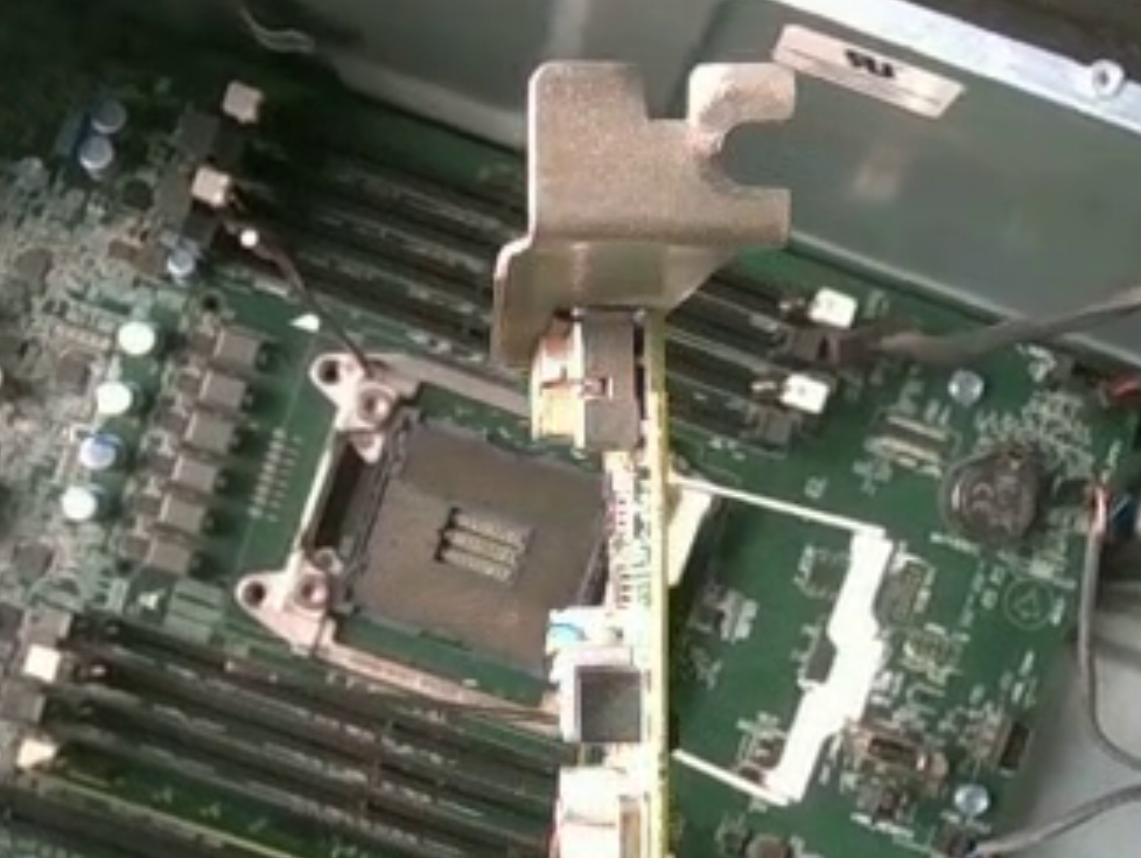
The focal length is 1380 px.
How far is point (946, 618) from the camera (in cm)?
33.6
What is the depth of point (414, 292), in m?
0.328
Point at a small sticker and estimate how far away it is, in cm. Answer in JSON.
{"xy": [859, 71], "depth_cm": 22.6}
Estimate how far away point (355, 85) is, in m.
0.325
